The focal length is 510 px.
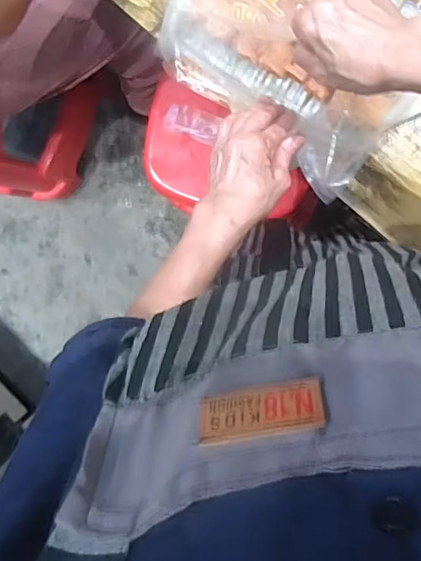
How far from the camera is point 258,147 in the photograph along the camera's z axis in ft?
1.450

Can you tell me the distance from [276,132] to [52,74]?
0.370 m

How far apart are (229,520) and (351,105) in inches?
15.36

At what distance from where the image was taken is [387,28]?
11.85 inches

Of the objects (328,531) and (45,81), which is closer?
(328,531)

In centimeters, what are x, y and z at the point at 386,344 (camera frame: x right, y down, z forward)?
(7.7, 2.7, 22.0)

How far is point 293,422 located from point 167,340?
99 mm

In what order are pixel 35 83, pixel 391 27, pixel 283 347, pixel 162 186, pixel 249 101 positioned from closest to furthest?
pixel 283 347 < pixel 391 27 < pixel 249 101 < pixel 35 83 < pixel 162 186

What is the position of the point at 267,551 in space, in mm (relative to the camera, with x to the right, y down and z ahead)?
(20, 86, 184)

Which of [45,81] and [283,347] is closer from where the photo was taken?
[283,347]

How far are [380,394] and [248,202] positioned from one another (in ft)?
0.866

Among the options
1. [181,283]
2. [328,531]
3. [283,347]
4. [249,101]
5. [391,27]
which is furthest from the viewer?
[249,101]

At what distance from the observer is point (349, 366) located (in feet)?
0.720

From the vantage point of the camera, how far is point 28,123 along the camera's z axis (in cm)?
125.0

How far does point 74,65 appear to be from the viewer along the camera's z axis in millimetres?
667

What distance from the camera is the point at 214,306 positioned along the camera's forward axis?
0.319 m

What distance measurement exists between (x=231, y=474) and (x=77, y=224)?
114.0 centimetres

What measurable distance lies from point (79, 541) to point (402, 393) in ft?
0.428

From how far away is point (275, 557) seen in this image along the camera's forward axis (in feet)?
0.595

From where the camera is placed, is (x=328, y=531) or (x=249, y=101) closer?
(x=328, y=531)

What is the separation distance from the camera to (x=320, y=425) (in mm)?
207

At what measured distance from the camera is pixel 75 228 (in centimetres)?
127.9

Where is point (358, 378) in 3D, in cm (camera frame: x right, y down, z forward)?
(6.2, 3.9, 21.4)
